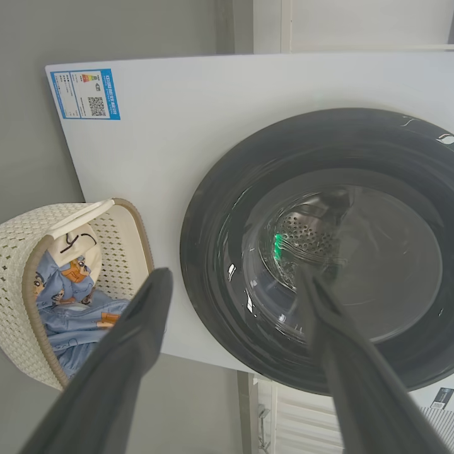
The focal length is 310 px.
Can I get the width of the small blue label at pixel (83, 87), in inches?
~2.5 inches.
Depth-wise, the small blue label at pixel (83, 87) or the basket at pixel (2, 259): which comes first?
The basket.
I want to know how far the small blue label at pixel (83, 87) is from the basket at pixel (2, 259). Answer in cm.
~24.7 centimetres.
